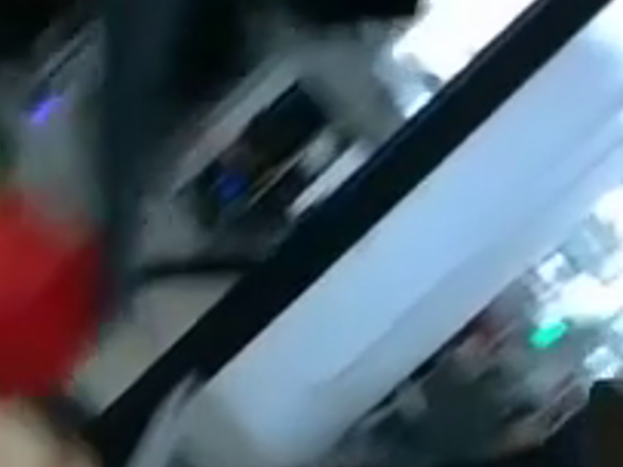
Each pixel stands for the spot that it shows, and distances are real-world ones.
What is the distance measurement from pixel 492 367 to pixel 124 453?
371.0 centimetres

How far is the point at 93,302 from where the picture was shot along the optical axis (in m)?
0.128

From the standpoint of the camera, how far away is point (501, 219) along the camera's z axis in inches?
148.17

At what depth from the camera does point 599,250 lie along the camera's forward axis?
433.8 cm

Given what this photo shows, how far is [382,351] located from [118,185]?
3749 millimetres

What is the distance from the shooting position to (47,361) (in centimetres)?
12.4

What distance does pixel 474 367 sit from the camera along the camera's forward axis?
14.173ft

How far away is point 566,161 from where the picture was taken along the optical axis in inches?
147.55

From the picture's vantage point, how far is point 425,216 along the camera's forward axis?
3755mm

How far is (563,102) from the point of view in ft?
12.274

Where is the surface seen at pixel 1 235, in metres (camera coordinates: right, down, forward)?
(-0.039, 0.000, 0.121)

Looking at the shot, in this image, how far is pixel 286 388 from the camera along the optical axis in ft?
12.495

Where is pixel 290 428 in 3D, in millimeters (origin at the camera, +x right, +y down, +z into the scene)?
(-98, 749, 3843)

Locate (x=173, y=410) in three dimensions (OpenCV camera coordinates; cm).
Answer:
(-11.4, 14.3, 79.7)
